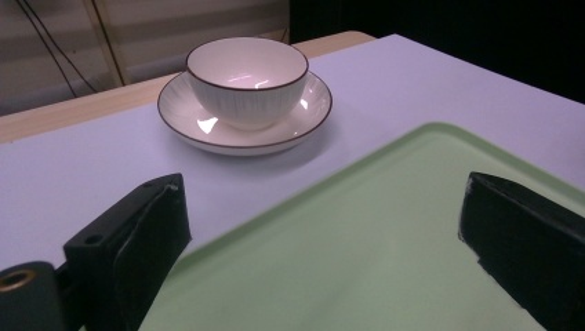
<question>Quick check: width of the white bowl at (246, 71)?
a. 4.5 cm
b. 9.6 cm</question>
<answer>b</answer>
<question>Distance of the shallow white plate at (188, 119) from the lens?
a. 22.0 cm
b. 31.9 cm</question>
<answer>b</answer>
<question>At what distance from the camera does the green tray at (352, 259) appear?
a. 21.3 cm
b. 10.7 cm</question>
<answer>a</answer>
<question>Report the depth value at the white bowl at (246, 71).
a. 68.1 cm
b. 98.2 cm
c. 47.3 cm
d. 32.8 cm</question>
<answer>d</answer>
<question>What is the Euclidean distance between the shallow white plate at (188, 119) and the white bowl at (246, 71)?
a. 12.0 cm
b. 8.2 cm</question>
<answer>b</answer>
